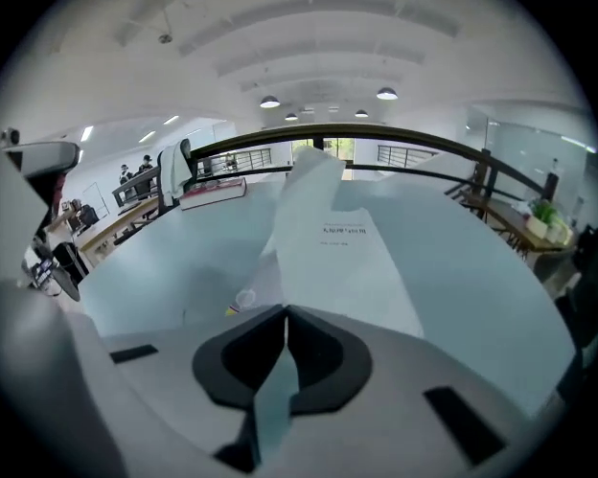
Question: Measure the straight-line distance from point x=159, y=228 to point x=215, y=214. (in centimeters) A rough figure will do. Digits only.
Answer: 22

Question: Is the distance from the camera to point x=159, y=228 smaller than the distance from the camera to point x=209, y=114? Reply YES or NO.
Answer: YES

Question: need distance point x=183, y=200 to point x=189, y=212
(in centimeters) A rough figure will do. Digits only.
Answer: 7

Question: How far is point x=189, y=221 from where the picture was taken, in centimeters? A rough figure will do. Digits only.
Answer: 38

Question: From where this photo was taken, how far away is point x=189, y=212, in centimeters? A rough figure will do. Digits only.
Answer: 45

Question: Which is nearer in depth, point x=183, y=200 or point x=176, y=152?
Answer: point x=183, y=200

